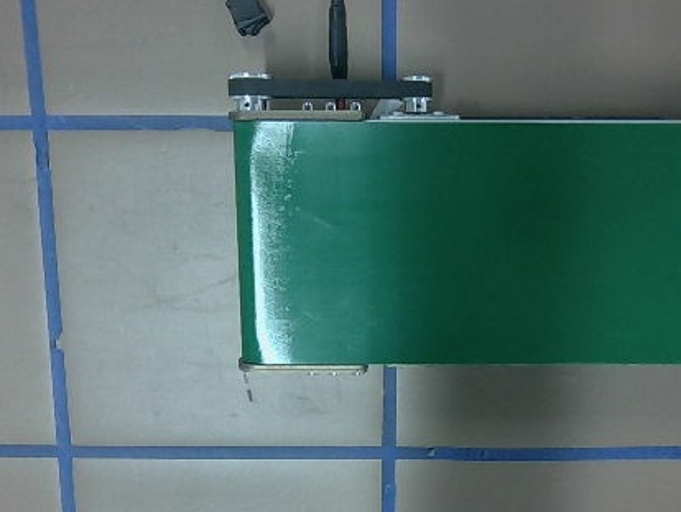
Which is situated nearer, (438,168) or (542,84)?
(438,168)

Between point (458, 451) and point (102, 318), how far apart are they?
0.906 ft

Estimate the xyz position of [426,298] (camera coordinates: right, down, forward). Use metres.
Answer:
(0.053, 0.026, 0.468)

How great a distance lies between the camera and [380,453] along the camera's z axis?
56.0 cm

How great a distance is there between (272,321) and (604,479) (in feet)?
0.924

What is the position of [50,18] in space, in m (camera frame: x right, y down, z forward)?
(-0.192, -0.157, 0.528)

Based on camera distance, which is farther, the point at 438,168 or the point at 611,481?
the point at 611,481

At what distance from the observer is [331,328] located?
1.553ft

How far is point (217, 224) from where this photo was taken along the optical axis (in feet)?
1.779

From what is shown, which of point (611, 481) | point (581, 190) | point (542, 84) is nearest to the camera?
point (581, 190)

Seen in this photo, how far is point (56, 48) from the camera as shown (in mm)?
530

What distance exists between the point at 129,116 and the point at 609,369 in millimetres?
382

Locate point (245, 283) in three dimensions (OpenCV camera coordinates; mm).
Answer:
(-58, 17, 475)

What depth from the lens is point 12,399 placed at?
0.570 m

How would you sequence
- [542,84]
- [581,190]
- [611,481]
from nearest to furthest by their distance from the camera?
[581,190], [542,84], [611,481]

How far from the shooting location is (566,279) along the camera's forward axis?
1.514ft

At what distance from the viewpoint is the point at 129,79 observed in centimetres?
53.0

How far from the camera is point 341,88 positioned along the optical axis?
1.534 feet

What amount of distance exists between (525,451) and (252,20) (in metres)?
0.358

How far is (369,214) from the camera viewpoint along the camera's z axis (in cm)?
46.3

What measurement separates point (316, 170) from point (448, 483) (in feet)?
0.854

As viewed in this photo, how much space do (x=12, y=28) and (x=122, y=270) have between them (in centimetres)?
17.5
